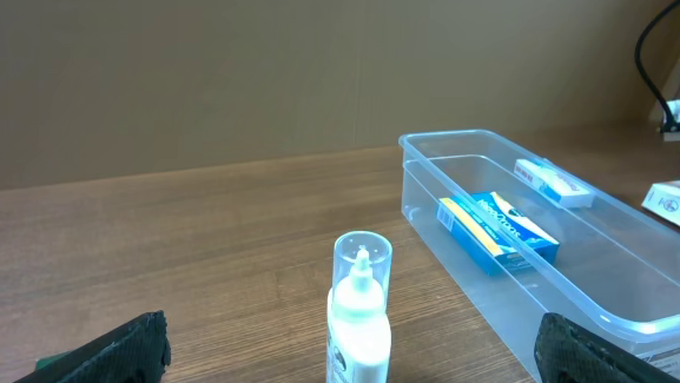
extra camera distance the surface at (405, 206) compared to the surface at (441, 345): 15.8 cm
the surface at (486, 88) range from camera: 69.4 cm
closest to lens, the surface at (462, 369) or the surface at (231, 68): the surface at (462, 369)
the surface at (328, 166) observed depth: 60.2 cm
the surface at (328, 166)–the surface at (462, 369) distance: 37.7 cm
